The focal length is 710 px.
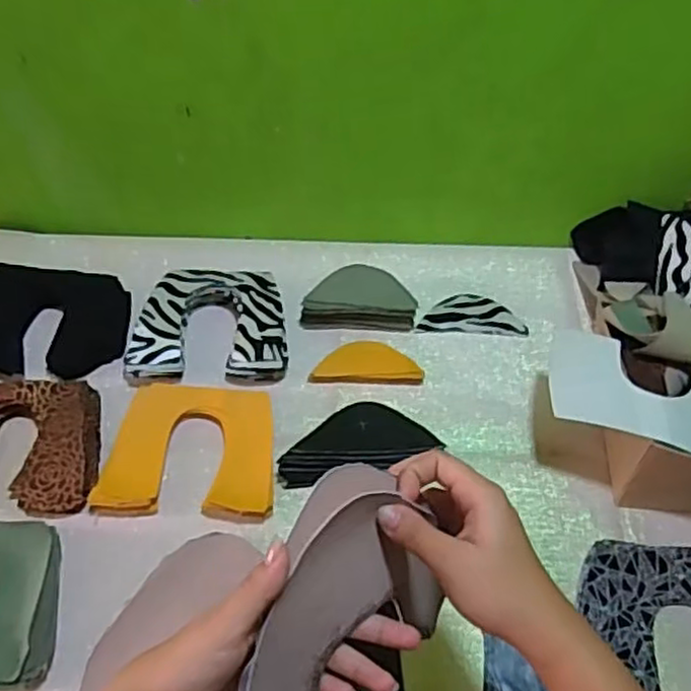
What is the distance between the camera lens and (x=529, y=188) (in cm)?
78.5

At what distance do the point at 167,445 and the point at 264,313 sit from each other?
16.4 centimetres

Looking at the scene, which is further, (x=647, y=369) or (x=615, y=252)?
(x=615, y=252)

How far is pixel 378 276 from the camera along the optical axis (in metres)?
0.761

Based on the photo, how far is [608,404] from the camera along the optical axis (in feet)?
1.881

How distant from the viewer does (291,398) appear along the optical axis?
0.718m

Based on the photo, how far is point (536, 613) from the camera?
1.158 feet

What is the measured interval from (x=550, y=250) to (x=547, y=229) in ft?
0.079

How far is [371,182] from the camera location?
30.66 inches

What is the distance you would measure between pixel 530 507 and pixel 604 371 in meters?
0.141

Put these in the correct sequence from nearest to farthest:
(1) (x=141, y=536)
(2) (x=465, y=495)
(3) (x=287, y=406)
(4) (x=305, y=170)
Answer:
(2) (x=465, y=495) → (1) (x=141, y=536) → (3) (x=287, y=406) → (4) (x=305, y=170)

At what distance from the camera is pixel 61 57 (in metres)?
0.691

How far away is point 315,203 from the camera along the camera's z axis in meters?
0.823

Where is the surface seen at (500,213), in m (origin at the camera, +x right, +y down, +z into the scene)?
(0.179, -0.152, 0.816)

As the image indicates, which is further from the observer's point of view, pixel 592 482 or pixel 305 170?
pixel 305 170

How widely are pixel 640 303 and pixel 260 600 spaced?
49.6 centimetres

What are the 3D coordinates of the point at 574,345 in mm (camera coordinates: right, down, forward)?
(200, 0, 614)

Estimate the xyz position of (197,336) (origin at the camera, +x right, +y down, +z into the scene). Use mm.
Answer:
(-160, -10, 773)

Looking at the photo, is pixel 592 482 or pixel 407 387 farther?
pixel 407 387

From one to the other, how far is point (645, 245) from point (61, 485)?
2.073ft

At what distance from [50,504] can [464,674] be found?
0.385m

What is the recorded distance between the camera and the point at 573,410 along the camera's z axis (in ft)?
1.897

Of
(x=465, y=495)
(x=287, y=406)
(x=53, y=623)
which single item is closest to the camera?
(x=465, y=495)
